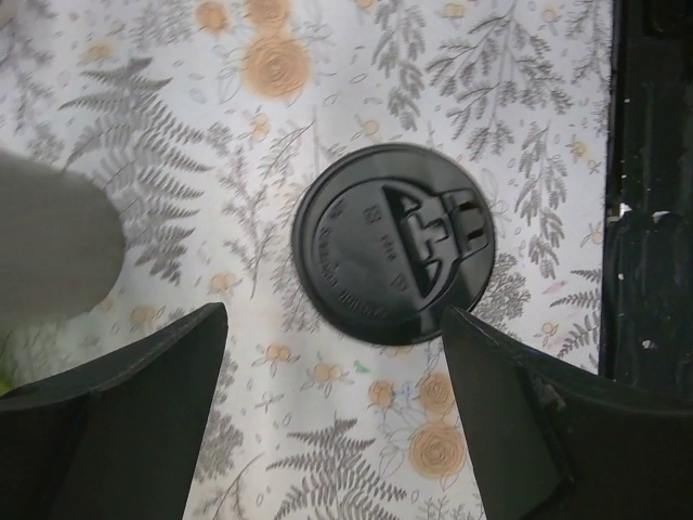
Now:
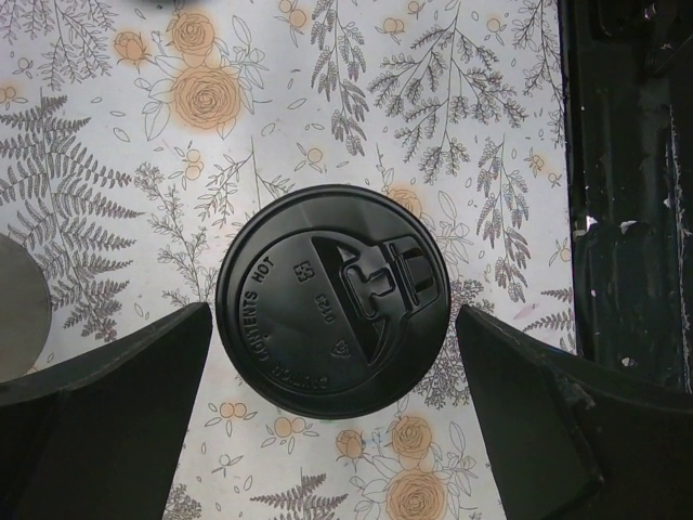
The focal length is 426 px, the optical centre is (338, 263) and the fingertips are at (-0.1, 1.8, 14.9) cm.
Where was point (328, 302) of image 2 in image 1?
[391, 242]
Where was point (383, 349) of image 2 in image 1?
[435, 287]
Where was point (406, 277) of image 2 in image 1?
[460, 227]
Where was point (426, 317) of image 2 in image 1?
[474, 263]
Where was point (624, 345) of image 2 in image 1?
[646, 328]
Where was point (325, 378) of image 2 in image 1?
[383, 307]
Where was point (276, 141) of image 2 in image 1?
[337, 111]
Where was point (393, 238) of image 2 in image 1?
[453, 191]
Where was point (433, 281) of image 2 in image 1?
[483, 231]
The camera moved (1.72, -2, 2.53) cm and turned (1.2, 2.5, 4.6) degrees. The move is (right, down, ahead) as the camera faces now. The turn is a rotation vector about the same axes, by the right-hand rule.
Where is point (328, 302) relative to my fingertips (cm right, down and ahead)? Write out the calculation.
Same point in image 1: (391, 242)
Lens distortion: small
Corrected for the turn = (391, 242) rotated by (-1.2, -2.5, -4.6) degrees = (371, 248)
Disparity in y = 248 - 302 = -54 px
Pixels from centre = 248 - 263 = -15 px
Depth = (focal length × move down - pixels from centre × move ahead) / disparity = (426 × (-2) - (-15) × 2.53) / (-54) = (-852 - (-37.95)) / (-54) = -814.05 / (-54) = 15.1 cm
Right of the camera = (x - centre x) × depth / focal length = (328 - 338) × 15.1 / 426 = -0.4 cm
Down from the camera = (y - centre y) × depth / focal length = (302 - 263) × 15.1 / 426 = 1.4 cm
Offset = (right, down, depth) - fingertips = (-0.4, 1.4, 15.1) - (-0.1, 1.8, 14.9) = (-0.3, -0.4, 0.2) cm
Between the fingers? yes
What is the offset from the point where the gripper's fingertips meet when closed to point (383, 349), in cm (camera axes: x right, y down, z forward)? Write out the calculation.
Same point in image 1: (435, 287)
Lens distortion: small
Corrected for the turn = (435, 287) rotated by (-1.2, -2.5, -4.6) degrees = (418, 289)
Disparity in y = 289 - 349 = -60 px
Pixels from centre = 289 - 263 = 26 px
Depth = (focal length × move down - pixels from centre × move ahead) / disparity = (426 × (-2) - 26 × 2.53) / (-60) = (-852 - 65.78) / (-60) = -917.78 / (-60) = 15.3 cm
Right of the camera = (x - centre x) × depth / focal length = (383 - 338) × 15.3 / 426 = 1.6 cm
Down from the camera = (y - centre y) × depth / focal length = (349 - 263) × 15.3 / 426 = 3.1 cm
Offset = (right, down, depth) - fingertips = (1.6, 3.1, 15.3) - (-0.1, 1.8, 14.9) = (1.7, 1.3, 0.4) cm
Between the fingers? maybe
